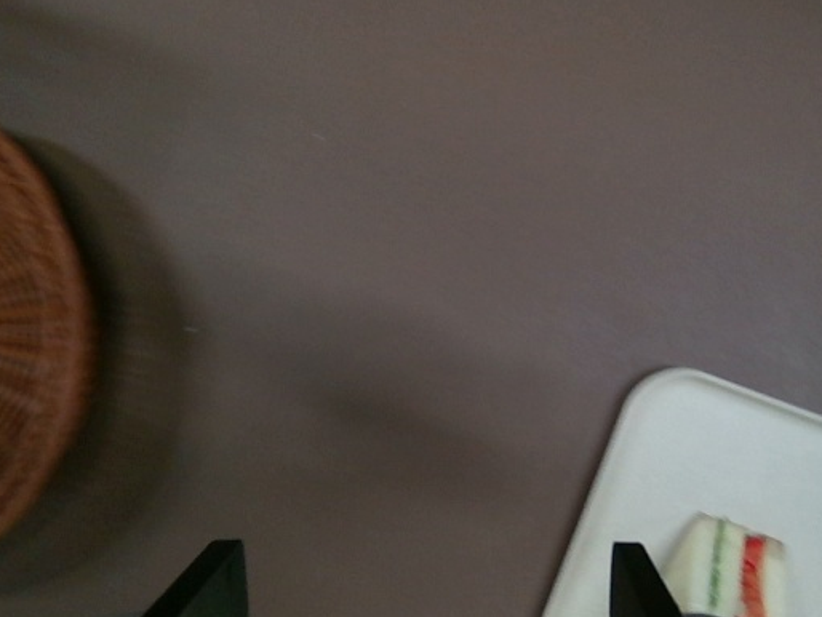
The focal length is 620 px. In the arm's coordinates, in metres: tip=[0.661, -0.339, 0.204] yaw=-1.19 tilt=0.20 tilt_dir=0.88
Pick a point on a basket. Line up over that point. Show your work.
Basket: at (24, 290)
Spot straight below the gripper: (491, 443)
Error right in the image ≈ -0.280 m
Error up in the image ≈ 0.095 m
Image right, in the arm's axes = (cos(yaw), sin(yaw)) = (cos(-1.19), sin(-1.19)) = (0.372, -0.928)
Image up, in the arm's axes = (-sin(yaw), cos(yaw)) = (0.928, 0.372)
Move = error right * image right + error up * image up = -0.280 * (0.372, -0.928) + 0.095 * (0.928, 0.372) = (-0.016, 0.295) m
Goal = tip + move = (0.661, -0.339) + (-0.016, 0.295) = (0.645, -0.044) m
Length of the move = sqrt((-0.016)^2 + 0.295^2) = 0.295 m
Lined up already (within 0.02 m)? 0.295 >= 0.02, so no
